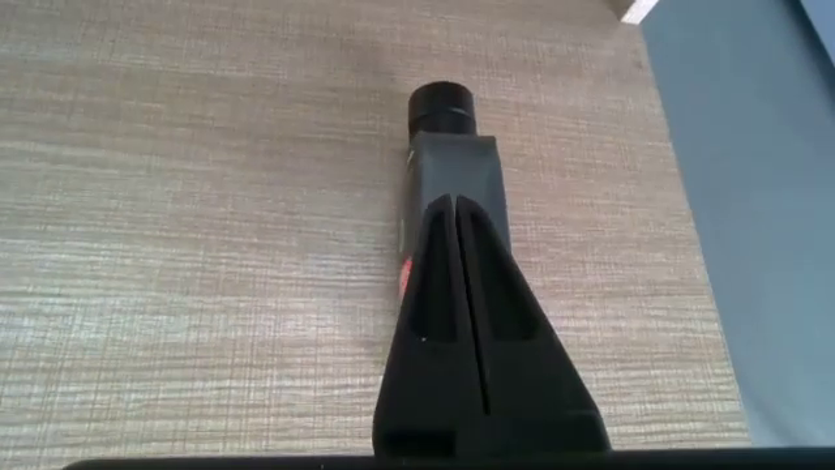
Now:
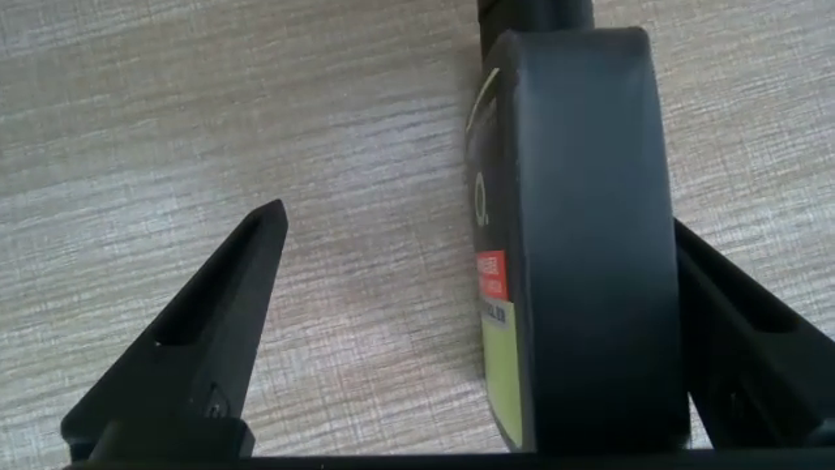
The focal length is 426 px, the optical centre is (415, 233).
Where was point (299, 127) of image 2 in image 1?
[288, 164]
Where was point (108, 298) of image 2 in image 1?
[98, 236]
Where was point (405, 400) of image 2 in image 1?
[297, 378]
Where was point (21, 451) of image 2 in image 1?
out of view
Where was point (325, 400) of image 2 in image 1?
[234, 361]
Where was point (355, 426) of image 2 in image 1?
[250, 389]
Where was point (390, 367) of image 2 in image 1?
[294, 349]
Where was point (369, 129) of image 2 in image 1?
[336, 180]
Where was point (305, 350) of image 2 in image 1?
[234, 318]
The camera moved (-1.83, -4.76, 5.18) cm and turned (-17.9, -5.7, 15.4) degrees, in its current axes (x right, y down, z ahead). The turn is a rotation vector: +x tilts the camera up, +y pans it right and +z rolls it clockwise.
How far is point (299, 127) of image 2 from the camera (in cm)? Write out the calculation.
Match in image 1: (288, 164)
Lens distortion: small
Without the rotation = (288, 164) rotated by (17.9, 5.7, -15.4) degrees = (290, 56)
Parallax in y = 56 − 127 = -71 px
Pixels from centre = 56 − 233 = -177 px
Depth = (focal length × move down − pixels from centre × move ahead) / parallax = (426 × (-4.76) − (-177) × 5.18) / (-71) = (-2027.76 − (-916.86)) / (-71) = -1110.9 / (-71) = 15.6 cm
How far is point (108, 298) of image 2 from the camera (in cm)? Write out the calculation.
Match in image 1: (98, 236)
Lens distortion: small
Without the rotation = (98, 236) rotated by (17.9, 5.7, -15.4) degrees = (149, 181)
Parallax in y = 181 − 298 = -117 px
Pixels from centre = 181 − 233 = -52 px
Depth = (focal length × move down − pixels from centre × move ahead) / parallax = (426 × (-4.76) − (-52) × 5.18) / (-117) = (-2027.76 − (-269.36)) / (-117) = -1758.4 / (-117) = 15.0 cm
